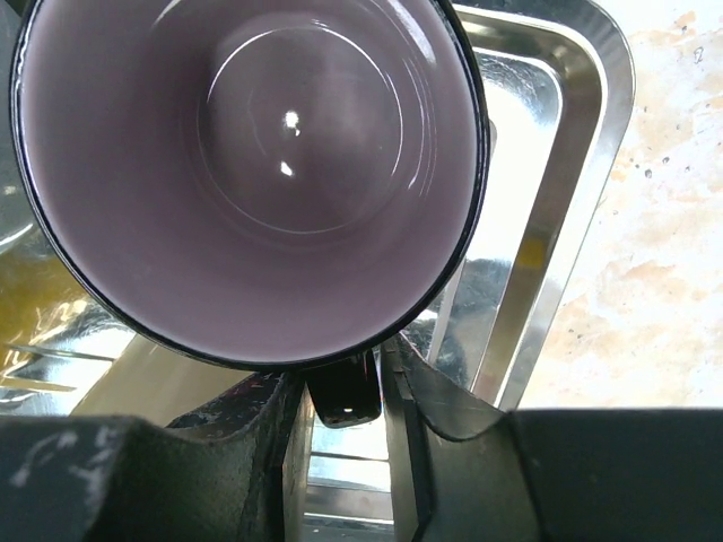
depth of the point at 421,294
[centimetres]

From the viewpoint of this photo, the point at 421,294 is 9 cm away.

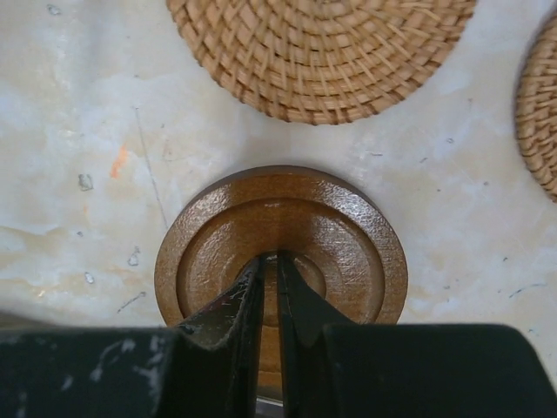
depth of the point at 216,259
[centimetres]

From the viewpoint of this photo, the point at 216,259 is 15 cm away.

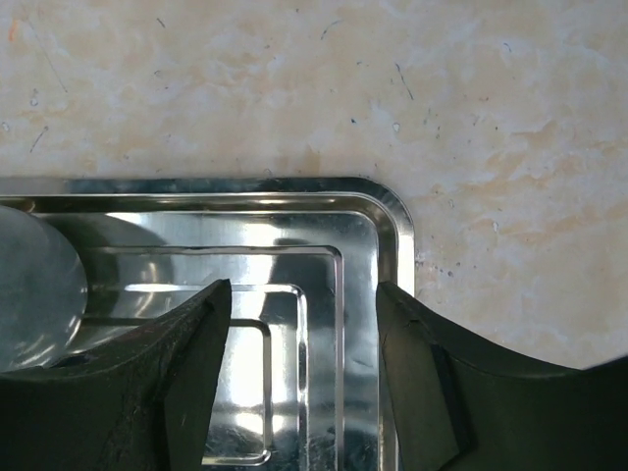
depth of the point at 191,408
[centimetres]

From the viewpoint of this photo, the point at 191,408 is 10 cm away.

